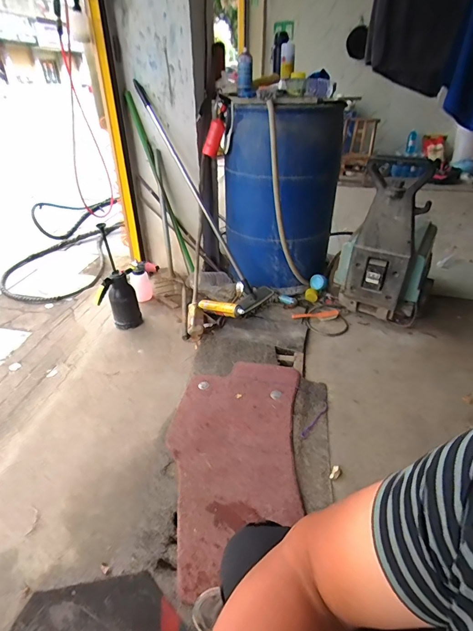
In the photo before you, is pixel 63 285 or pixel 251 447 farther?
pixel 63 285

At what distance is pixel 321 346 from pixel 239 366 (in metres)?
0.41

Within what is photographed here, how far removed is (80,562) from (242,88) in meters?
1.82

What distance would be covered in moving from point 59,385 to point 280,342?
0.93 metres

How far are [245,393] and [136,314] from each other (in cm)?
68.5

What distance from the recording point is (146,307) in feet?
6.01

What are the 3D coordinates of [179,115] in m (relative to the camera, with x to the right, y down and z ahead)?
(-0.266, -0.929, 1.627)

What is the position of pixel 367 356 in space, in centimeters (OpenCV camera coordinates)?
(56.8, 17.6, 151.2)

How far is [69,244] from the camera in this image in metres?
2.65

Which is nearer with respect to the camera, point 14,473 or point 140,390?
point 14,473

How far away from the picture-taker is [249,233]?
1857 mm

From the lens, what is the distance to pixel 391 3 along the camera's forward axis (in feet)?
4.19

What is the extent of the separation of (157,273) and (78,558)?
4.502 feet

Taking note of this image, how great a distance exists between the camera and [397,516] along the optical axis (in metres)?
0.26

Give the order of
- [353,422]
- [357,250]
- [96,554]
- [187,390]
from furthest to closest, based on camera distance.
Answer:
[357,250] → [187,390] → [353,422] → [96,554]

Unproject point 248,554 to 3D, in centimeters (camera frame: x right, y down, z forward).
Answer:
(1.5, 30.4, 44.6)

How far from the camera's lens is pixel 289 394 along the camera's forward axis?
4.288ft

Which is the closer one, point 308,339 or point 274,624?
point 274,624

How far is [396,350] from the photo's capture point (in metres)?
1.52

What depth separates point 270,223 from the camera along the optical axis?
170.9cm

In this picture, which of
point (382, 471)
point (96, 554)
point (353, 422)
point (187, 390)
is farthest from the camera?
point (187, 390)

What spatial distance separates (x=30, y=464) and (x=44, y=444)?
0.08m

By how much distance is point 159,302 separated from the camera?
74.01 inches
